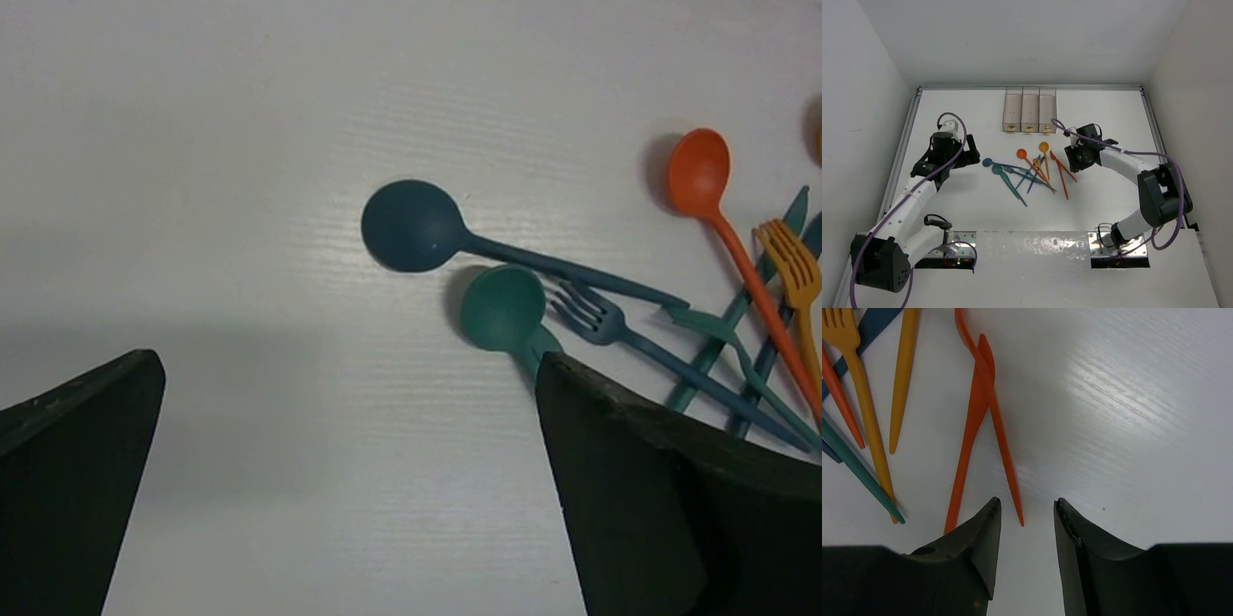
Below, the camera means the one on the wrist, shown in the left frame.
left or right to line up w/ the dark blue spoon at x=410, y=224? The dark blue spoon at x=410, y=224? right.
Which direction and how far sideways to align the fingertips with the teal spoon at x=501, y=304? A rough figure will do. Looks like 7 centimetres to the right.
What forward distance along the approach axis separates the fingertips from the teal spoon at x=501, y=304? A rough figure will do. About 10 centimetres along the axis.
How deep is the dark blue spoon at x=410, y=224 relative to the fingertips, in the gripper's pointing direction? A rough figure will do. Approximately 12 centimetres.
